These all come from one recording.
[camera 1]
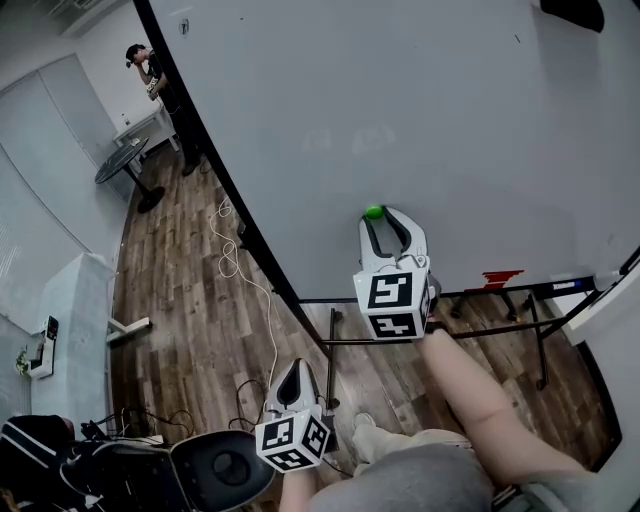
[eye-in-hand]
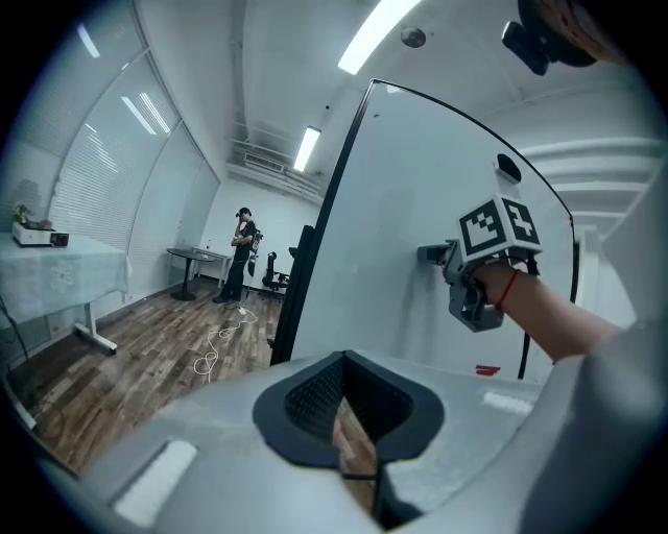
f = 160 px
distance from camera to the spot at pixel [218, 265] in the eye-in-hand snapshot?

Maybe 3.30 m.

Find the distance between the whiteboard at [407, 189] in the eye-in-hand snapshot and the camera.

Depth: 0.31 m.

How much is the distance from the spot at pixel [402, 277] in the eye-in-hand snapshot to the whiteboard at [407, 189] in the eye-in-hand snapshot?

I get 0.20 m.

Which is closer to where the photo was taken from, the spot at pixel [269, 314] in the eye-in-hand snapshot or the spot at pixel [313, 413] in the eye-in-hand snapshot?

Closer: the spot at pixel [313, 413] in the eye-in-hand snapshot

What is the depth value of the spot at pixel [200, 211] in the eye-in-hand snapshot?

I'd say 2.57 m.

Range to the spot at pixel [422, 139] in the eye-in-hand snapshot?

0.31 m, roughly.

